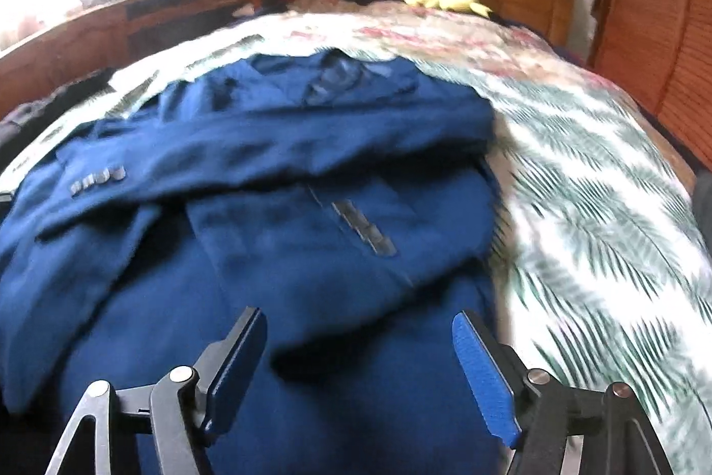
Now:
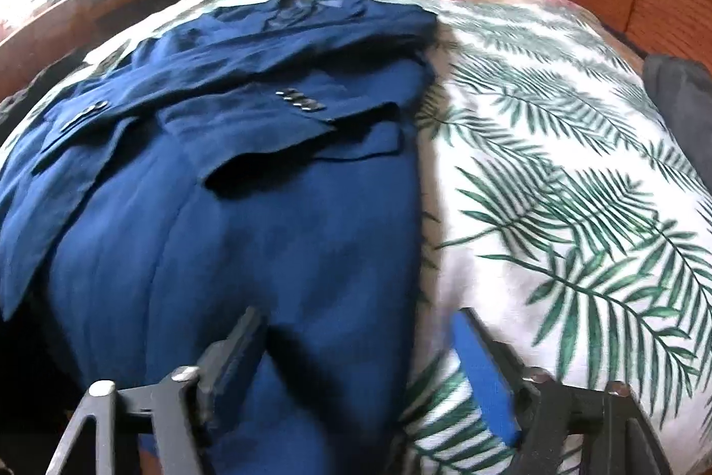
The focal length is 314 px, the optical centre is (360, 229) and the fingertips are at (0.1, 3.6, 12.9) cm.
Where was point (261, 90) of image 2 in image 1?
[315, 199]
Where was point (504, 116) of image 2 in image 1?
[567, 253]
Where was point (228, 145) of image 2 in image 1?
[290, 305]
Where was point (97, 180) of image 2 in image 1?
[114, 288]
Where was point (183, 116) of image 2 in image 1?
[222, 225]
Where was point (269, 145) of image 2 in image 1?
[340, 314]
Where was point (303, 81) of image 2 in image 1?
[363, 192]
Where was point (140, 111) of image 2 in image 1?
[166, 201]
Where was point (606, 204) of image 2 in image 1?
[653, 363]
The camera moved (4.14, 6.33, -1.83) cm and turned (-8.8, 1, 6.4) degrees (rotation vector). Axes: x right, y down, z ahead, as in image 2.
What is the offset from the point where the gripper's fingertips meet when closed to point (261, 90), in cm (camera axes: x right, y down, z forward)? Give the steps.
Same point in image 1: (315, 199)
Lens distortion: too large to triangulate
Depth ~ 22.4 cm
Right of the camera ~ -7.9 cm
Down from the camera ~ -11.1 cm
From the fingertips = (right, down, depth) - fingertips = (-7.9, -11.1, 22.4) - (0.1, 3.6, 12.9) = (-8.0, -14.7, 9.5) cm
Would closing now pinch that exact spot? no
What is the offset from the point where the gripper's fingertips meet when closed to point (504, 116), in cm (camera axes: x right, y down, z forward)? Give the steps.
Same point in image 1: (567, 253)
Lens distortion: too large to triangulate
Depth ~ 23.3 cm
Right of the camera ~ 12.1 cm
Down from the camera ~ -9.6 cm
From the fingertips = (right, down, depth) - fingertips = (12.1, -9.6, 23.3) - (0.1, 3.6, 12.9) = (12.0, -13.2, 10.4) cm
Would closing now pinch that exact spot? no
